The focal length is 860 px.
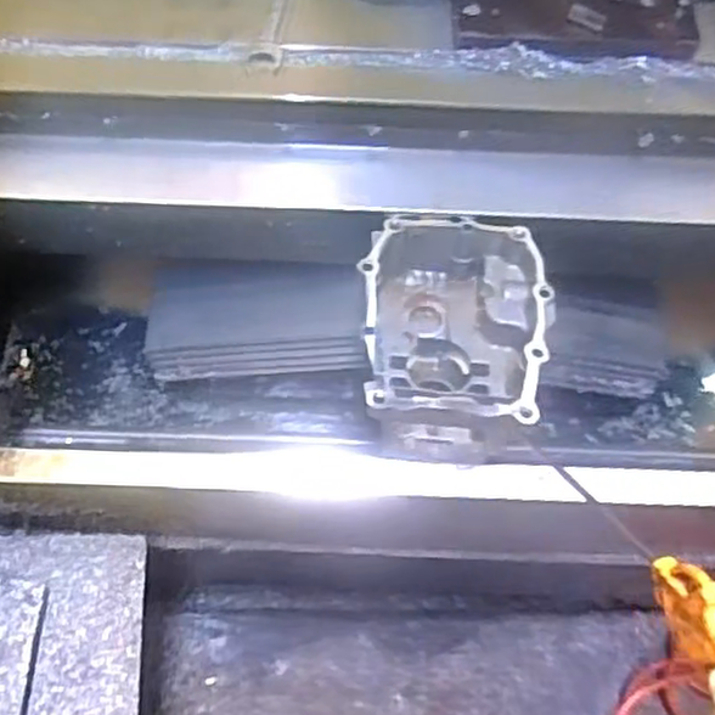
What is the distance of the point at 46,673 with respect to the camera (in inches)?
37.18

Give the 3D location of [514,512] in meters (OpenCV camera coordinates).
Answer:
(0.203, 0.200, 1.136)

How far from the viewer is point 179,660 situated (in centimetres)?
132.6

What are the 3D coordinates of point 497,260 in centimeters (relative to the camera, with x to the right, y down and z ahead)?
(14.9, -10.3, 91.5)

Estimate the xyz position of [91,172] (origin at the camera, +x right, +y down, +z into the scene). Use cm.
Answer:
(-29.2, -20.4, 91.7)

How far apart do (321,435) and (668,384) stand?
478mm

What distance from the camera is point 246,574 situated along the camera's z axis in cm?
142.7

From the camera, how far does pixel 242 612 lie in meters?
1.360

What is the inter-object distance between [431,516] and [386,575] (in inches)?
14.34

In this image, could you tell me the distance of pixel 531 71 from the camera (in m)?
0.857

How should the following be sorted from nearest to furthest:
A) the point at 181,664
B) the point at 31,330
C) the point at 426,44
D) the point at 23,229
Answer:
1. the point at 426,44
2. the point at 23,229
3. the point at 31,330
4. the point at 181,664

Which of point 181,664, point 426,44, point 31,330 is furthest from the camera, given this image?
point 181,664

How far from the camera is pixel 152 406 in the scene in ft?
3.807

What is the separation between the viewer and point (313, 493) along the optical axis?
3.618 ft

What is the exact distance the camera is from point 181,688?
1.319 m

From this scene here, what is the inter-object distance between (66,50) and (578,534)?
842 millimetres

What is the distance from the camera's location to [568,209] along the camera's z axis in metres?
0.930

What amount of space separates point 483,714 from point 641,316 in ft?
2.142

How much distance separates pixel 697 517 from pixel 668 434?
0.111 meters

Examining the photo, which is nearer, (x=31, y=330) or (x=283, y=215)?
(x=283, y=215)

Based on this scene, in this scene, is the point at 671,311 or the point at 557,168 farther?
the point at 671,311

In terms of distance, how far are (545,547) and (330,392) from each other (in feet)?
1.125

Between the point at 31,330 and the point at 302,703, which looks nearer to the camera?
the point at 31,330
